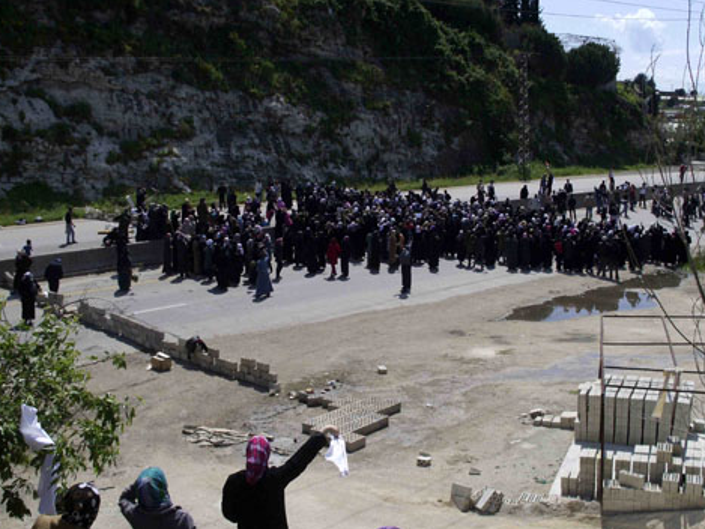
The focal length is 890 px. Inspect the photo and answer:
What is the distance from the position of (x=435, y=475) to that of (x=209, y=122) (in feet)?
114

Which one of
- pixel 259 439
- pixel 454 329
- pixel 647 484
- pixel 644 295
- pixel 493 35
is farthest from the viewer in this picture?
pixel 493 35

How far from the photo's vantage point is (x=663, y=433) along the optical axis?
11.6 metres

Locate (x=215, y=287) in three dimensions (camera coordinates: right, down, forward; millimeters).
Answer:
(-3548, 606, 23108)

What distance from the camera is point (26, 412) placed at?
5491 mm

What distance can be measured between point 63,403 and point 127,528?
3.76 meters

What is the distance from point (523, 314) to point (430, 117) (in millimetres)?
35017

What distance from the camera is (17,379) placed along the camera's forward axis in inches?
243

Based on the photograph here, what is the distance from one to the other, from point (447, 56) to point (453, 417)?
159ft

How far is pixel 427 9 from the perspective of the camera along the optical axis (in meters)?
62.1

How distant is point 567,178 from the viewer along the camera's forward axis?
185ft

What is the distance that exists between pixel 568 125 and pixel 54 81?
131 ft

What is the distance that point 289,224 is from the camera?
26444 millimetres

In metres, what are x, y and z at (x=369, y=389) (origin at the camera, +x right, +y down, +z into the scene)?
(0.29, 2.16, 15.25)

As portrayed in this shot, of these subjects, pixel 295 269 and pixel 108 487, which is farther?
pixel 295 269

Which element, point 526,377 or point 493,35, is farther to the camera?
point 493,35

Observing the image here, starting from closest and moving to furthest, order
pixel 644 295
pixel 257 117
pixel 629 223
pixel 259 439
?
1. pixel 259 439
2. pixel 644 295
3. pixel 629 223
4. pixel 257 117

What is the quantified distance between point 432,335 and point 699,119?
1436cm

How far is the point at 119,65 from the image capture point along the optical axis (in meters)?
41.9

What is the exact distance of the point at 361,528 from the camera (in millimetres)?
9459

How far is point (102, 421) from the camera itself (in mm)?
6054

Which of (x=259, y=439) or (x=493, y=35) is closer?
(x=259, y=439)

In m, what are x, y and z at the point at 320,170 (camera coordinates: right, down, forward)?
(-1.68, -5.00, 47.41)
